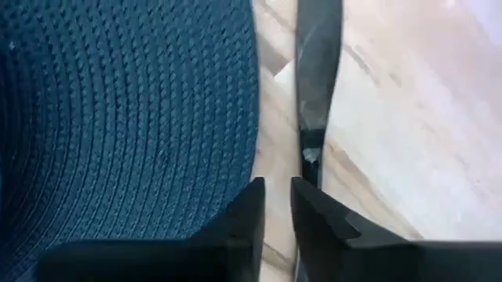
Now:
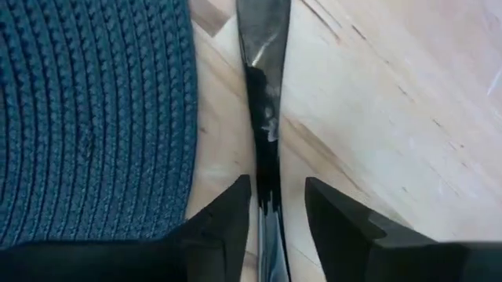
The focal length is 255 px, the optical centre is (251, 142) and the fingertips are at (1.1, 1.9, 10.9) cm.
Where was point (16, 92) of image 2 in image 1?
[115, 111]
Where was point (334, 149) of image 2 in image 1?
[369, 176]
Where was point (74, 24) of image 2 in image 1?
[166, 61]
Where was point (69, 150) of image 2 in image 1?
[149, 161]
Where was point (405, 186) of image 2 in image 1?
[429, 212]
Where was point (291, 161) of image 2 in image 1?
[331, 185]
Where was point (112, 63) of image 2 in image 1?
[192, 93]
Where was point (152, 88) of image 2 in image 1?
[221, 114]
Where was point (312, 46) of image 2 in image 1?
[355, 87]
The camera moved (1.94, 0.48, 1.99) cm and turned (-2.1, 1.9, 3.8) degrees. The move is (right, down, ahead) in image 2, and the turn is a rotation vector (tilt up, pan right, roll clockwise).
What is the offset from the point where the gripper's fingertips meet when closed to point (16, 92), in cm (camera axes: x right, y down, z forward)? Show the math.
Same point in image 1: (115, 111)
Lens distortion: small
Without the rotation = (115, 111) rotated by (2.1, -1.9, -3.8) degrees = (101, 110)
Shift in x = 101 - 16 = 85 px
Pixels from centre = 101 - 251 = -150 px
Depth = (focal length · move right - pixels from centre · move ahead) / shift = (255 · 1.94 - (-150) · 1.99) / 85 = (494.7 - (-298.5)) / 85 = 793.2 / 85 = 9.3 cm
Right of the camera = (x - centre x) · depth / focal length = (16 - 251) · 9.3 / 255 = -8.6 cm
Down from the camera = (y - centre y) · depth / focal length = (92 - 142) · 9.3 / 255 = -1.8 cm
From the fingertips = (right, down, depth) - fingertips = (-8.6, -1.8, 9.3) - (1.1, 1.9, 10.9) = (-9.7, -3.7, -1.6) cm
Between the fingers? no
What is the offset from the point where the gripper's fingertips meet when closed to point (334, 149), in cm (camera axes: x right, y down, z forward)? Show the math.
Same point in image 1: (369, 176)
Lens distortion: small
Without the rotation = (369, 176) rotated by (2.1, -1.9, -3.8) degrees = (360, 159)
Shift in x = 360 - 334 = 26 px
Pixels from centre = 360 - 251 = 109 px
Depth = (focal length · move right - pixels from centre · move ahead) / shift = (255 · 1.94 - 109 · 1.99) / 26 = (494.7 - 216.91) / 26 = 277.79 / 26 = 10.7 cm
Right of the camera = (x - centre x) · depth / focal length = (334 - 251) · 10.7 / 255 = 3.5 cm
Down from the camera = (y - centre y) · depth / focal length = (149 - 142) · 10.7 / 255 = 0.3 cm
From the fingertips = (right, down, depth) - fingertips = (3.5, 0.3, 10.7) - (1.1, 1.9, 10.9) = (2.4, -1.6, -0.2) cm
Between the fingers? maybe
